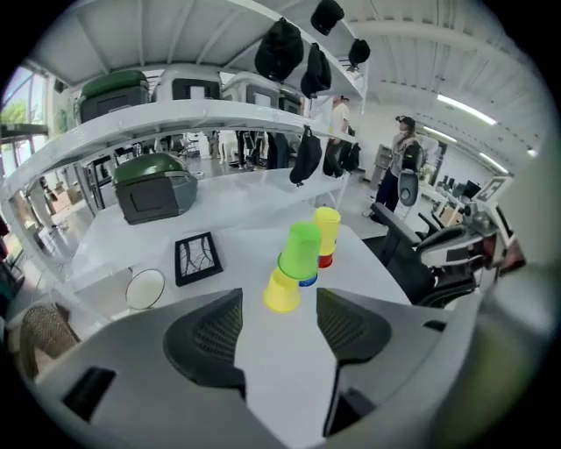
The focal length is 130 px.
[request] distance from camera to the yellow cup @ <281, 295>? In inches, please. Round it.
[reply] 8 inches
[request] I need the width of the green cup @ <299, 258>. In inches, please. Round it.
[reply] 2 inches
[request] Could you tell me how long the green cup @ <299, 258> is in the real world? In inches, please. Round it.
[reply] 4 inches
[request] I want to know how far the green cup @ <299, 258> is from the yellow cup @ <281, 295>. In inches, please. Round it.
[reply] 3 inches
